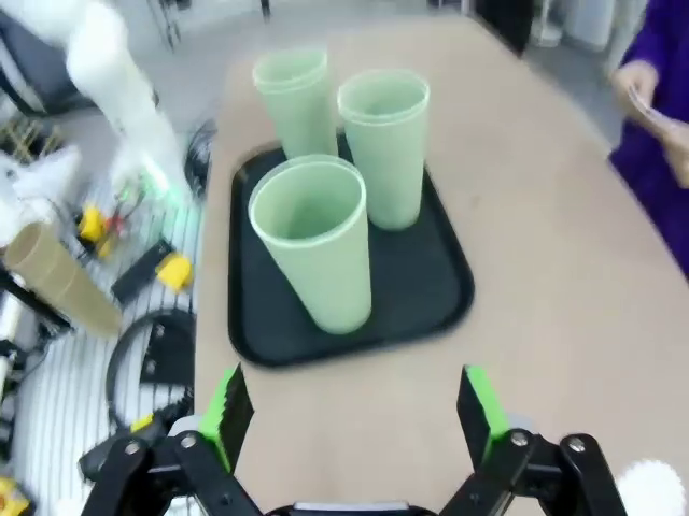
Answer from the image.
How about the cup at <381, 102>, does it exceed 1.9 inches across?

yes

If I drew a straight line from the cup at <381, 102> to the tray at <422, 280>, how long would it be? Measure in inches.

approx 7.7 inches

